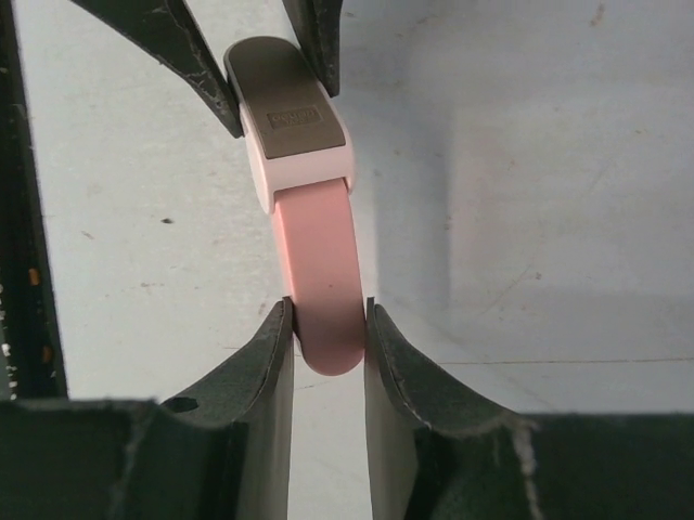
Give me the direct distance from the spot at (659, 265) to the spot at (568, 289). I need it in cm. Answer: ~3 centimetres
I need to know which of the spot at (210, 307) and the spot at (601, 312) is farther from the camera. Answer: the spot at (210, 307)
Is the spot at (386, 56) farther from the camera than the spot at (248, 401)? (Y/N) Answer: Y
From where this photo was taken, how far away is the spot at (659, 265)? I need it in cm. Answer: ~16 centimetres
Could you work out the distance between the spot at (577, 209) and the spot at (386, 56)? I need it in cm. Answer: ~9 centimetres
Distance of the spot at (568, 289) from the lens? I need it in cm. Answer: ~17 centimetres
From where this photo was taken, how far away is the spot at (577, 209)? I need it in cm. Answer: ~17 centimetres
